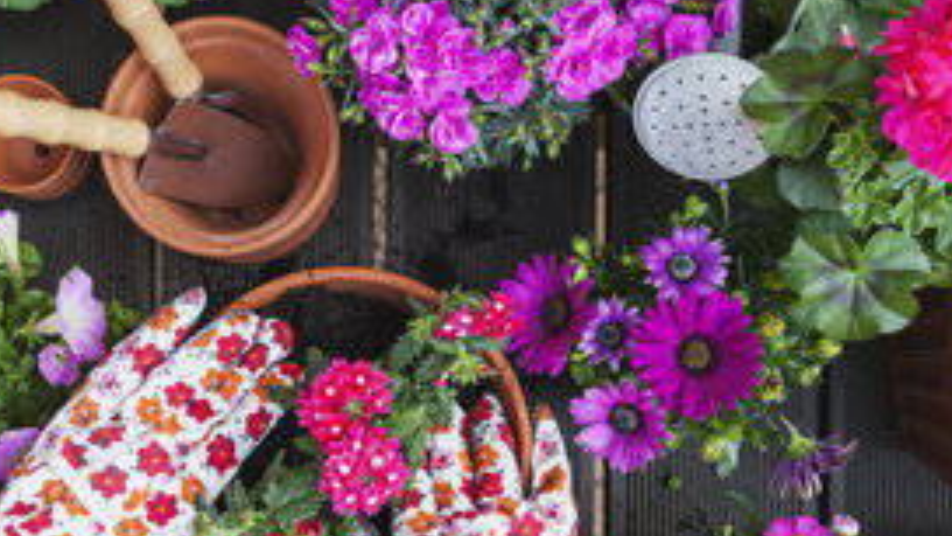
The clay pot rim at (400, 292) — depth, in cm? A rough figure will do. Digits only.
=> 69
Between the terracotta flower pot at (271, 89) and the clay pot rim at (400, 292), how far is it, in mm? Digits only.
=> 133
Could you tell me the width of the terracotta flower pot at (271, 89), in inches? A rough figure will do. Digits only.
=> 5
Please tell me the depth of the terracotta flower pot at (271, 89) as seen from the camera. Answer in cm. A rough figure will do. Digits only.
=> 71
